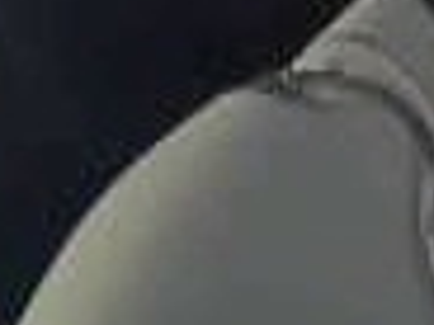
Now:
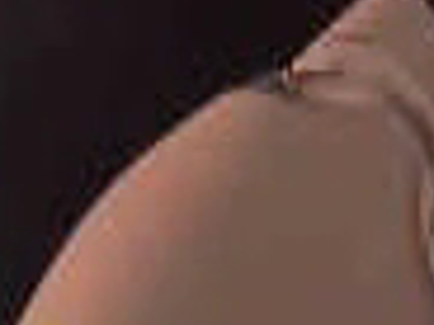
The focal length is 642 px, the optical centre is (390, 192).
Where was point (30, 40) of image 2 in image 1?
[44, 150]
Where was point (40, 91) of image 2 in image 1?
[53, 205]
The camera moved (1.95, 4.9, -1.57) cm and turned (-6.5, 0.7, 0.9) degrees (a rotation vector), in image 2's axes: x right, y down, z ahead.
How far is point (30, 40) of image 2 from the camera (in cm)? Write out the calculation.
Same point in image 1: (44, 150)
Lens distortion: too large to triangulate
Estimated depth ~ 94.7 cm
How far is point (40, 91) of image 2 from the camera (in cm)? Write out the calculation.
Same point in image 1: (53, 205)
Lens distortion: too large to triangulate
Estimated depth ~ 92.5 cm
